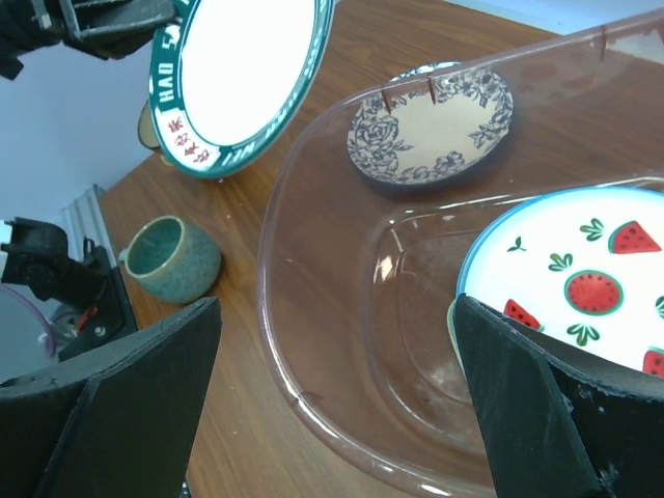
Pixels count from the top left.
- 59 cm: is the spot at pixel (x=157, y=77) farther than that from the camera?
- nope
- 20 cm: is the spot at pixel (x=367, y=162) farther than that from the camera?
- yep
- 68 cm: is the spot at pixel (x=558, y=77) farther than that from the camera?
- nope
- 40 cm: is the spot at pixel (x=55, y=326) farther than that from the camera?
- yep
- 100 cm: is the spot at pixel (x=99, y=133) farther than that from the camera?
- nope
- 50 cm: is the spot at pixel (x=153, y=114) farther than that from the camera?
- nope
